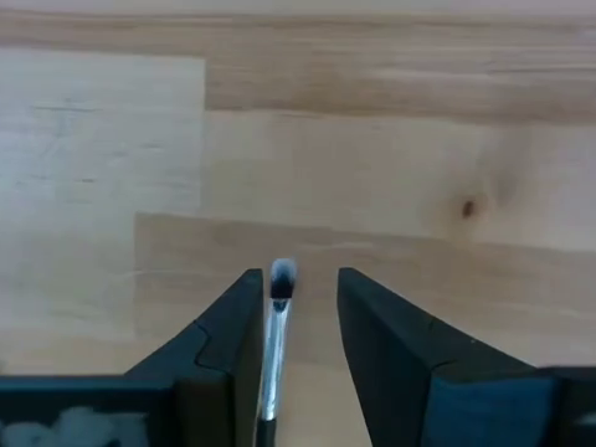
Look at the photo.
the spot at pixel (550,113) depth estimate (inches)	4.3
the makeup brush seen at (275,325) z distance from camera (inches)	5.0
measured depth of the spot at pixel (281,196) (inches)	4.6
